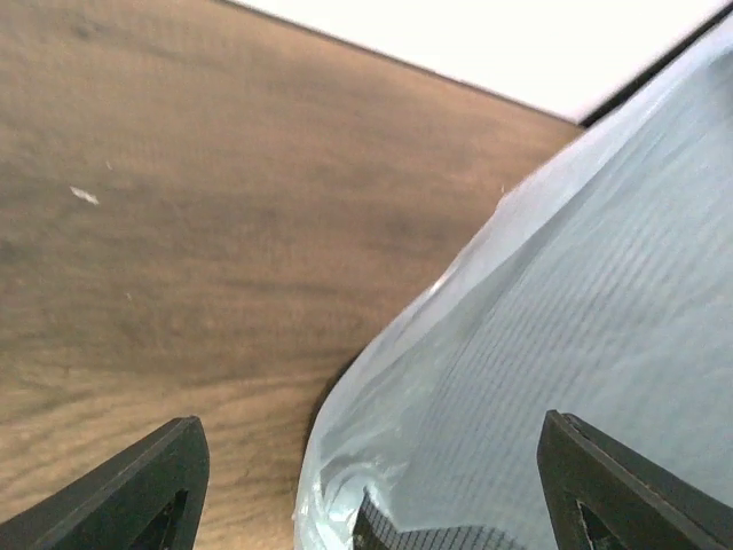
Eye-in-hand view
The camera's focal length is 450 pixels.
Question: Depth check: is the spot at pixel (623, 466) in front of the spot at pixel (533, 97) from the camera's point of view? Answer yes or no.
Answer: yes

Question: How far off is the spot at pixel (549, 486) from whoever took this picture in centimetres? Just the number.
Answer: 9.0

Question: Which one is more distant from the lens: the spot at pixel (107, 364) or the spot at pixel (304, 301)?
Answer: spot at pixel (304, 301)

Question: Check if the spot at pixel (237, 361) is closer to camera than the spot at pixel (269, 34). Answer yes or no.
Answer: yes

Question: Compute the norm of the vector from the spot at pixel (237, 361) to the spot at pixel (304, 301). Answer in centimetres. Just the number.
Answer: 6.7

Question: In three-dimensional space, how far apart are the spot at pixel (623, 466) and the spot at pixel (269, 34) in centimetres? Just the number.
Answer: 48.0

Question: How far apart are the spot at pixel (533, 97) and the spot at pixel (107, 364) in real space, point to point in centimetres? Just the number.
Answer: 70.7

